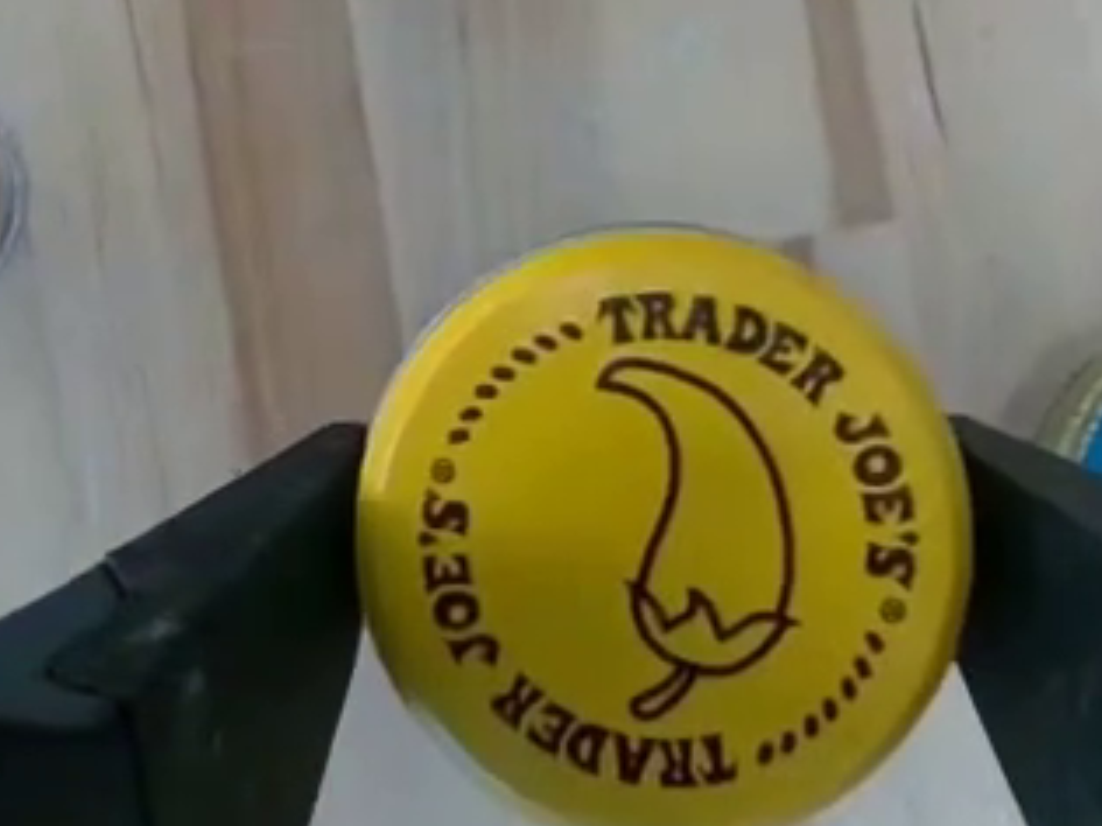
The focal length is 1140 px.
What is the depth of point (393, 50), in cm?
20.0
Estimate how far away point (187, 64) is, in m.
0.201
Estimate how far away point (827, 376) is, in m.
0.085
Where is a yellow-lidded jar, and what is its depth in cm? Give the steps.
Location: (666, 533)
Edge pixels: (438, 320), (894, 751)
Apparent span = sqrt((894 - 438)^2 + (751 - 320)^2) = 627 px
Actual span ≈ 4.6 cm
Depth = focal length * actual span / apparent span = 1140 * 4.6 / 627 = 8.4 cm
